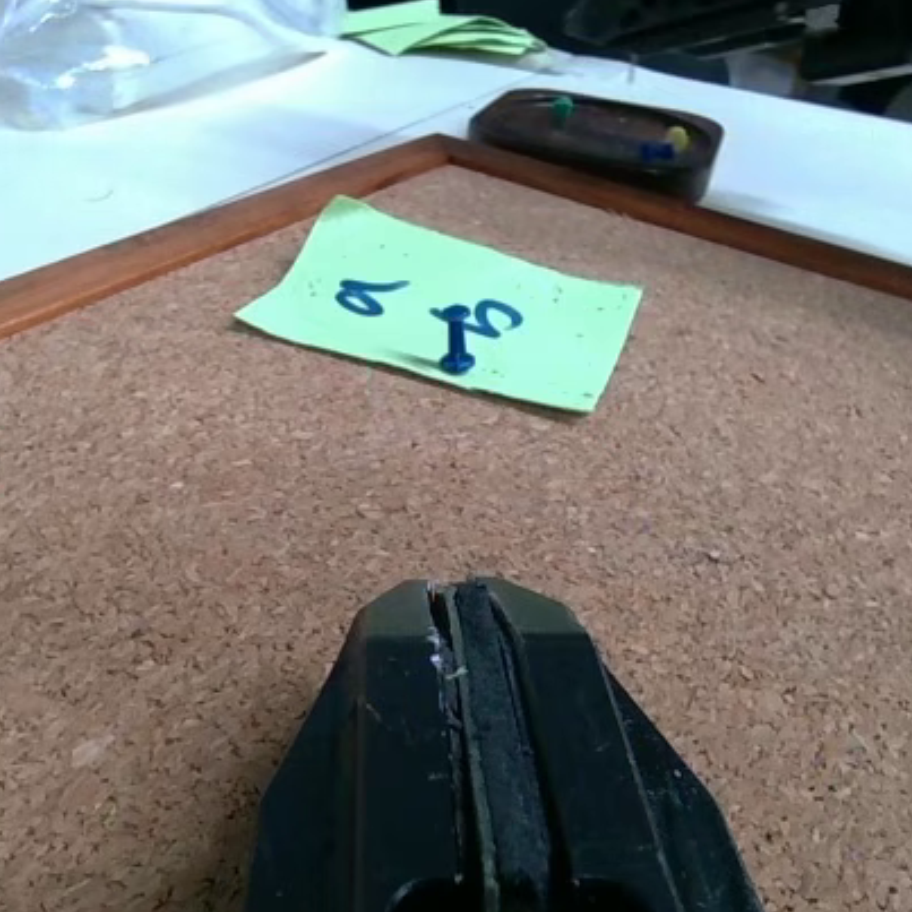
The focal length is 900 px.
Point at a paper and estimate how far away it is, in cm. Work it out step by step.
Position in the image: (370, 279)
Opposite edges: (295, 262), (614, 361)
Size in pixels = sqrt((614 - 295)^2 + (361 - 262)^2) = 334 px
Physical size: about 8.0 cm
Distance = focal length * physical size / size in pixels = 900 * 8.0 / 334 = 21.6 cm
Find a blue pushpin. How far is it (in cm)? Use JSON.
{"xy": [460, 363], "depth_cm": 18.5}
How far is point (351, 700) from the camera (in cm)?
7.2
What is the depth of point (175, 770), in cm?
10.7
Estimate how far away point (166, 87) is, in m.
0.356
